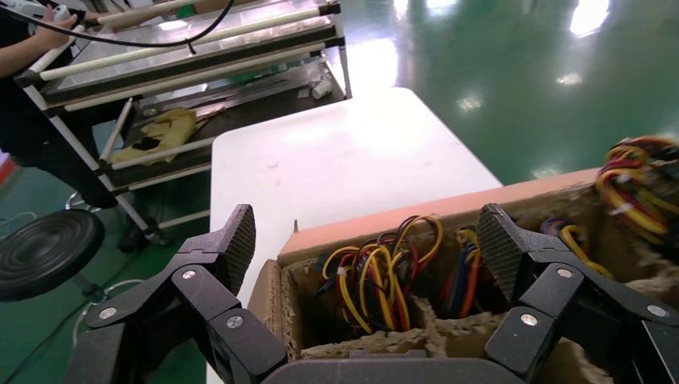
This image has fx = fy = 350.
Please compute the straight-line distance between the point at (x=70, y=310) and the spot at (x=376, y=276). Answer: Around 6.3 ft.
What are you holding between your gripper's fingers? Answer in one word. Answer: nothing
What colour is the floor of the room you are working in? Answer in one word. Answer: green
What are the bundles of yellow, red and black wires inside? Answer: a cardboard box
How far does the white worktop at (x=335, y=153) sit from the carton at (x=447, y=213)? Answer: Around 1.9 ft.
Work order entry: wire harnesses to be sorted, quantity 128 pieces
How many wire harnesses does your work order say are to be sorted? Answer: 128 pieces
